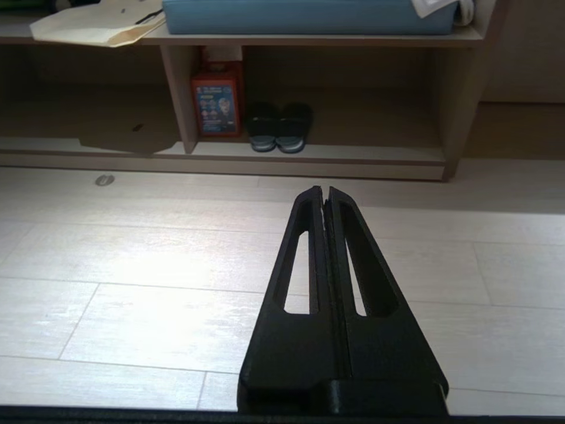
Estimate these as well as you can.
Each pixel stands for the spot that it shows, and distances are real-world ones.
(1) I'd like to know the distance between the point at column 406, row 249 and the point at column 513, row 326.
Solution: 29.2 cm
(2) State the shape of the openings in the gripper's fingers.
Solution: The openings are long and narrow, tapering toward the fingertips.
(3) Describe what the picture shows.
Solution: A black two-fingered gripper extends over a pale plank floor toward a low wooden shelf holding a pair of dark shoes, a red box and a blue container on top.
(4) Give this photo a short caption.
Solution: Gripper facing a low shelf
